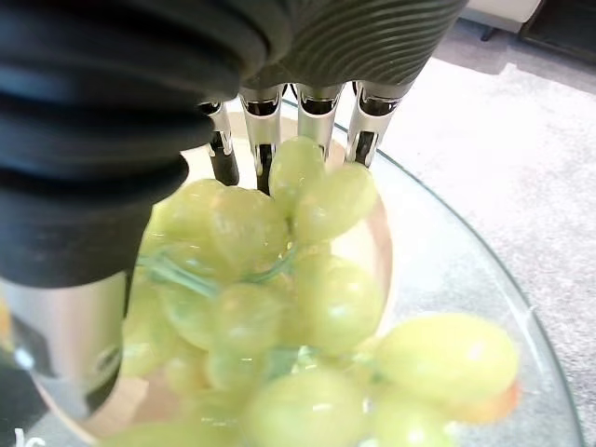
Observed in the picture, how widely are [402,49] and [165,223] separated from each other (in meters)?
0.098

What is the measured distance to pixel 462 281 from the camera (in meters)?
0.573

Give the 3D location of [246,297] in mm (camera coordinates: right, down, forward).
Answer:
(-14, 22, 109)

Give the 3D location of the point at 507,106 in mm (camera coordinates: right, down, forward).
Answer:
(598, -355, 791)

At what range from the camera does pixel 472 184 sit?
678mm

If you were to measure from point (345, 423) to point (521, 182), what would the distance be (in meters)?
0.811

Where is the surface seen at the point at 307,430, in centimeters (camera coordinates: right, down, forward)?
(0.8, 6.1, 9.5)

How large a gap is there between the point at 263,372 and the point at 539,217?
0.785 m

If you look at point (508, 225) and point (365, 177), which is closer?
point (365, 177)

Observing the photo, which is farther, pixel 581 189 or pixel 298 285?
pixel 581 189

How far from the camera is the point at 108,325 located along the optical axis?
71mm

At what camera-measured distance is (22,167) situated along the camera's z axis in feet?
0.154

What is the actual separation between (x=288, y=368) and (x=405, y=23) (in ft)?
0.338

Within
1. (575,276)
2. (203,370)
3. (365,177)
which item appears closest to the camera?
(203,370)

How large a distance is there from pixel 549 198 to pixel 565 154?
162mm

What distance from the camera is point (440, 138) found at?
739mm

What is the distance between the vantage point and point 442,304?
554mm

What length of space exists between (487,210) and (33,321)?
771mm

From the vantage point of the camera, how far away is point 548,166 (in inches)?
27.72

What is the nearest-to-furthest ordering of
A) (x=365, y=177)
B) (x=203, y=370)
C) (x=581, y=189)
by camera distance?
(x=203, y=370) → (x=365, y=177) → (x=581, y=189)

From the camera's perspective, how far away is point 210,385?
0.104m

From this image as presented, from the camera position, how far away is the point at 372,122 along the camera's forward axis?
12.7 centimetres

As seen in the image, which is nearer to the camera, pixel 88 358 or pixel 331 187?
pixel 88 358
